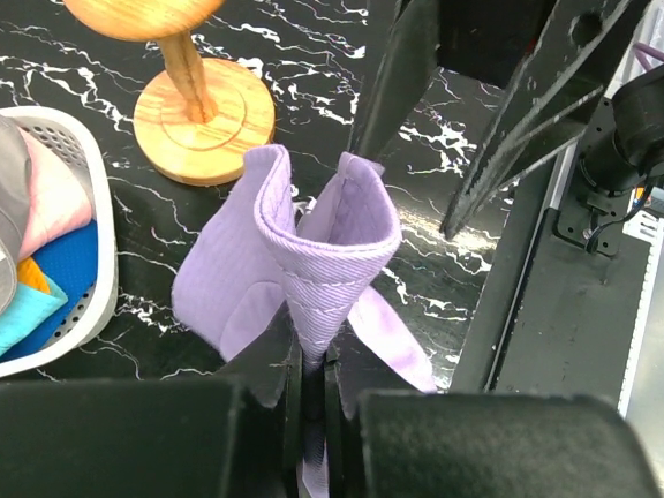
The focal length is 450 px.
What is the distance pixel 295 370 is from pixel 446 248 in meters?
0.425

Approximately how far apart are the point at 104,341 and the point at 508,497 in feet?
1.553

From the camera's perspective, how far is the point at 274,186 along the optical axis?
0.353ft

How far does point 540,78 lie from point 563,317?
0.393 m

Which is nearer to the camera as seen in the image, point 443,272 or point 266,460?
point 266,460

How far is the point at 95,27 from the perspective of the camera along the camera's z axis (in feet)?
0.970

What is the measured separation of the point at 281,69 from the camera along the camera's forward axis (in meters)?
0.541

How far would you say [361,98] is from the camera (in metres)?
0.176

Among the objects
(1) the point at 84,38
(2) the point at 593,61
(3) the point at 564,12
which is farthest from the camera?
(1) the point at 84,38

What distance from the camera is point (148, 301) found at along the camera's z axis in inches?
17.64

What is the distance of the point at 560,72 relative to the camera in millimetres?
138

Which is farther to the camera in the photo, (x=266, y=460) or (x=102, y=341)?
(x=102, y=341)

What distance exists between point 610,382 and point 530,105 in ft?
1.363

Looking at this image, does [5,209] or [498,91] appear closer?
[5,209]

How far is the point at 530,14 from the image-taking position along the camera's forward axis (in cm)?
16.7

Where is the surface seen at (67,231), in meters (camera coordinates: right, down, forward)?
(-0.247, -0.017, 0.411)

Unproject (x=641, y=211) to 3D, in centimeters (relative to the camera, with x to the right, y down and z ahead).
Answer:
(35.6, -4.3, 51.9)

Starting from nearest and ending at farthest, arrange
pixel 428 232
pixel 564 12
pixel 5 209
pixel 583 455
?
1. pixel 583 455
2. pixel 564 12
3. pixel 5 209
4. pixel 428 232

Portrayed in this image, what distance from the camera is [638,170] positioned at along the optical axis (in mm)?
446

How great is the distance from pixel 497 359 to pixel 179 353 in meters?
0.318

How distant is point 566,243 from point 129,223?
1.555 feet

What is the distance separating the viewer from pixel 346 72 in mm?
547

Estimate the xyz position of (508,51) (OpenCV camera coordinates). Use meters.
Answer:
(0.073, -0.082, 0.185)
